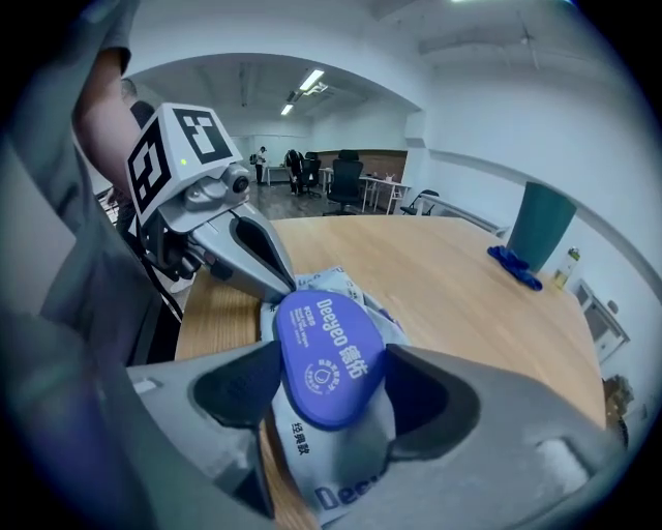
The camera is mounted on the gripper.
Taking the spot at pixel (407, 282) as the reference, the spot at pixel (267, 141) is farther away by 409.3 cm.
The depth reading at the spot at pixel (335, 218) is 41.6 cm.
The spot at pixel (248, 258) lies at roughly 12.5 cm from the camera.
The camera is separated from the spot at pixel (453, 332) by 14.8 cm.
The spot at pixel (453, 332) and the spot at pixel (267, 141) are 650.7 cm apart.
